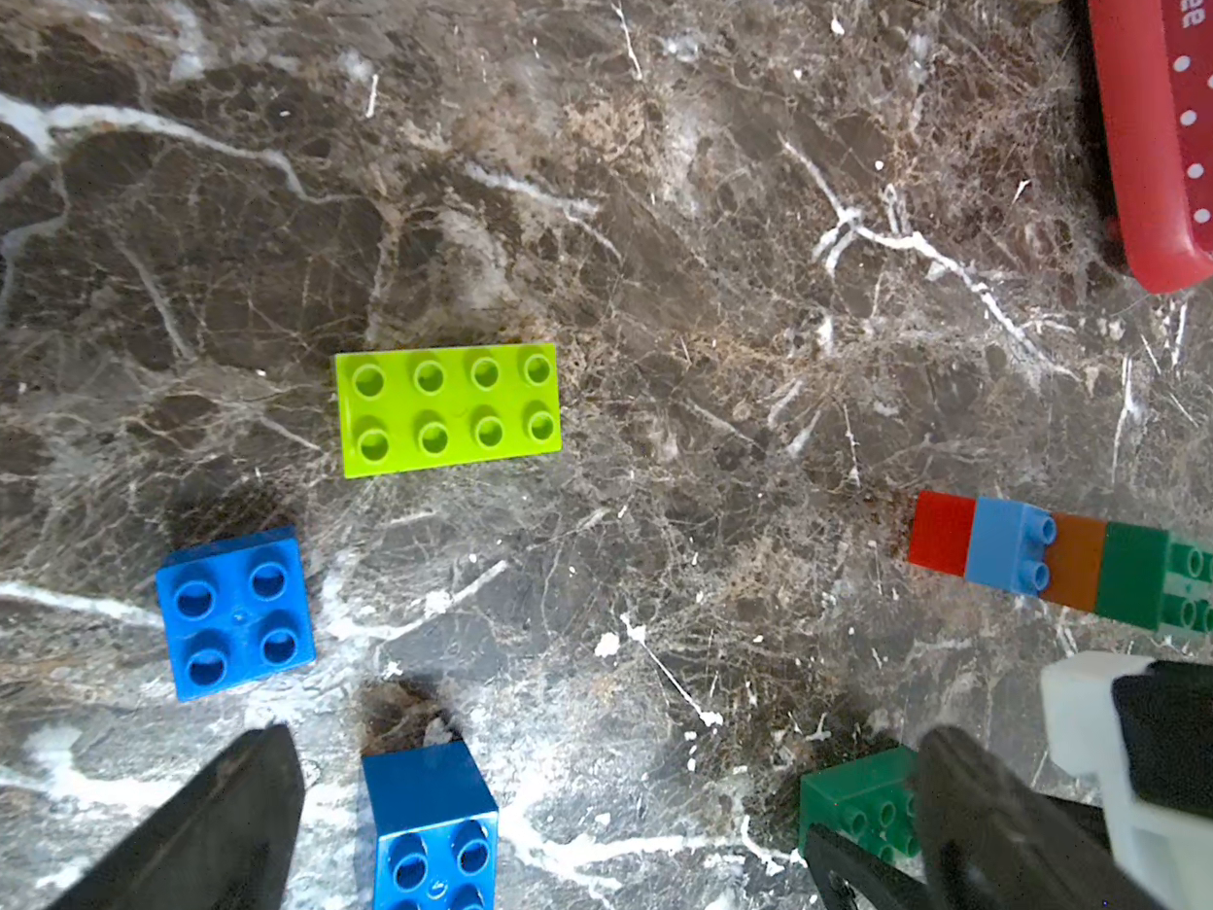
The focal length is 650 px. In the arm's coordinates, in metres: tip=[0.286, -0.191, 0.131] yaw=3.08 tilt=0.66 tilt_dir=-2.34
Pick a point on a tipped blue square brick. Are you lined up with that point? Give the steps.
Tipped blue square brick: at (433, 852)
Where the gripper would land, going straight down: (421, 573)
Gap right in the picture ~ -0.005 m
Gap up in the picture ~ -0.058 m
Picture right, in the arm's axes = (cos(yaw), sin(yaw)) = (cos(3.08), sin(3.08)) = (-0.998, 0.062)
Picture up, in the arm's axes = (-sin(yaw), cos(yaw)) = (-0.062, -0.998)
Move = gap right * picture right + gap up * picture up = -0.005 * (-0.998, 0.062) + (-0.058) * (-0.062, -0.998) = (0.009, 0.058) m
New position = tip + move = (0.286, -0.191) + (0.009, 0.058) = (0.295, -0.133) m
Distance to move = sqrt(0.009**2 + 0.058**2) = 0.059 m
Lined up (within 0.02 m)? 0.059 >= 0.02, so no
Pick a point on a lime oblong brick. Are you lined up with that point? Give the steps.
Lime oblong brick: at (448, 406)
Where the gripper would land, going straight down: (421, 573)
Gap right in the picture ~ 0.003 m
Gap up in the picture ~ 0.048 m
Picture right, in the arm's axes = (cos(yaw), sin(yaw)) = (cos(3.08), sin(3.08)) = (-0.998, 0.062)
Picture up, in the arm's axes = (-sin(yaw), cos(yaw)) = (-0.062, -0.998)
Move = gap right * picture right + gap up * picture up = 0.003 * (-0.998, 0.062) + 0.048 * (-0.062, -0.998) = (-0.006, -0.048) m
New position = tip + move = (0.286, -0.191) + (-0.006, -0.048) = (0.280, -0.239) m
Distance to move = sqrt((-0.006)**2 + (-0.048)**2) = 0.048 m
Lined up (within 0.02 m)? 0.048 >= 0.02, so no
